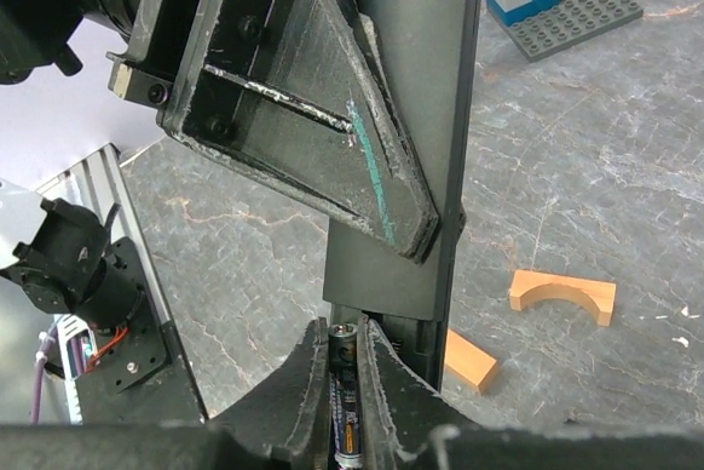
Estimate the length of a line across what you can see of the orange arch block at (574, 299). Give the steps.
Real size ≈ 7.6 cm
Edges: (508, 289), (613, 305)
Size in the image = √((613 - 508)² + (305 - 289)²) = 106 px
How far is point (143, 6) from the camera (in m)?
0.152
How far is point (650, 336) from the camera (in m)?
0.390
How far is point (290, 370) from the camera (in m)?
0.103
